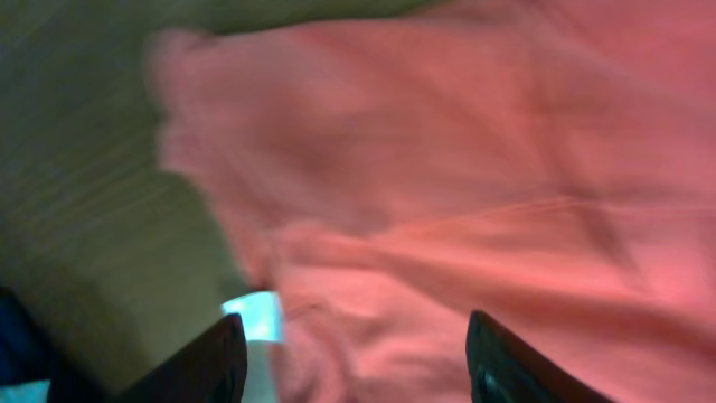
> What's the z-distance of the spot at 473,217 from the camera? Reply in plain English.
It's about 16.7 cm away.
> So how far away from us is the spot at 226,129 in this picture? Reply in plain English.
Close to 18.2 cm.
> distance camera the spot at 157,96
Reply in plain English.
The camera is 18.6 cm from the spot at 157,96.
> What's the z-distance of the spot at 56,73 from the camera? Reply in plain English.
It's 19.5 cm away.
> Depth difference? the spot at 633,221 vs. the spot at 187,358. Reply in plain English.
My estimate is 8.3 cm.
> The spot at 601,221 closer than 20 cm to the lens?
yes
